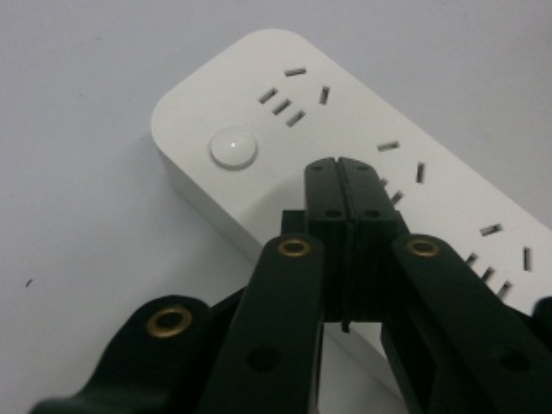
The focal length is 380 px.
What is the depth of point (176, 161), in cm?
11.6
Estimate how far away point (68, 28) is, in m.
0.168
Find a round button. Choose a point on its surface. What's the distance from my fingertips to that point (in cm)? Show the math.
Where the fingertips would meet: at (342, 213), depth: about 11.2 cm
Round button: at (233, 145), depth: about 11.8 cm
Ahead = object depth - fingertip depth = 11.8 - 11.2 = 0.6 cm
Right of the fingertips: about -3.4 cm
Down from the fingertips: about -2.1 cm
Total distance = sqrt(ahead^2 + right^2 + down^2) = sqrt(0.6^2 + (-3.4)^2 + (-2.1)^2) = 4.0 cm
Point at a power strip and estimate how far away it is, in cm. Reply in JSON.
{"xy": [271, 109], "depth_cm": 12.7}
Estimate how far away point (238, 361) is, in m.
0.051
